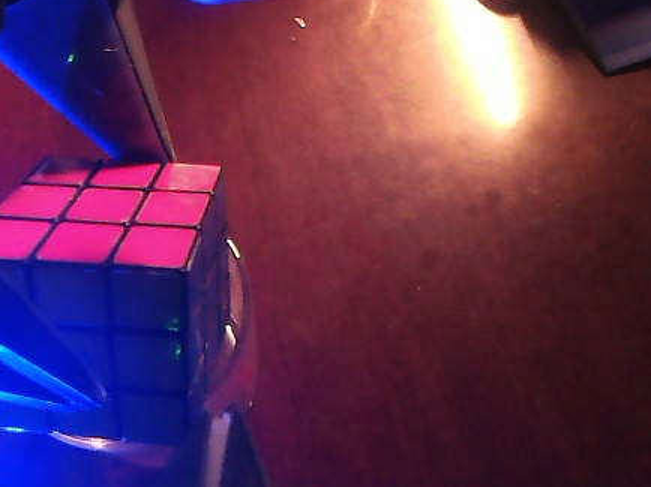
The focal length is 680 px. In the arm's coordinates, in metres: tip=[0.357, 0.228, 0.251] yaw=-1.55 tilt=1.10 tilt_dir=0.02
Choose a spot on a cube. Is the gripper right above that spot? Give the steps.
Cube: at (119, 264)
Where the gripper would land: below the image
Error right in the image ≈ -0.032 m
Error up in the image ≈ 0.045 m
Image right, in the arm's axes = (cos(yaw), sin(yaw)) = (cos(-1.55), sin(-1.55)) = (0.021, -1.000)
Image up, in the arm's axes = (-sin(yaw), cos(yaw)) = (1.000, 0.021)
Move = error right * image right + error up * image up = -0.032 * (0.021, -1.000) + 0.045 * (1.000, 0.021) = (0.044, 0.033) m
Target = tip + move = (0.357, 0.228) + (0.044, 0.033) = (0.401, 0.261) m
Length of the move = sqrt(0.044^2 + 0.033^2) = 0.055 m
Lined up (within 0.02 m)? 0.055 >= 0.02, so no
